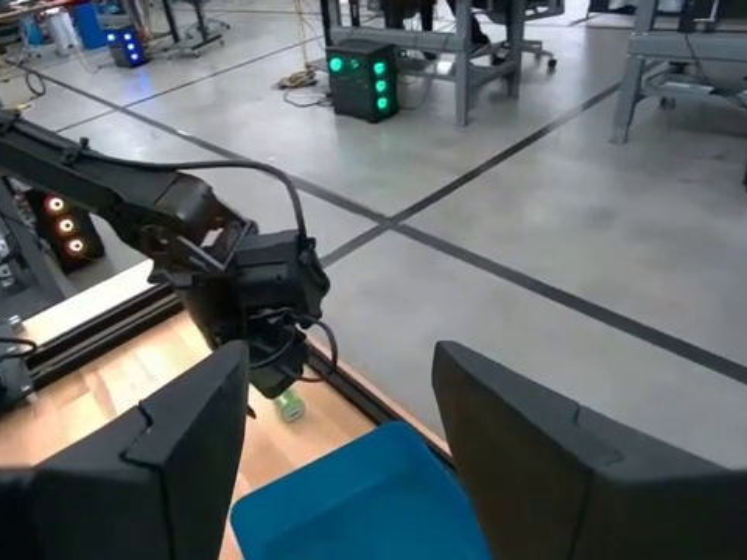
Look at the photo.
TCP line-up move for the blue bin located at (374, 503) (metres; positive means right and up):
[0.060, -0.327]
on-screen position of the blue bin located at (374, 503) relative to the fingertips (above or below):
below
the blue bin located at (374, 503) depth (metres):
0.494
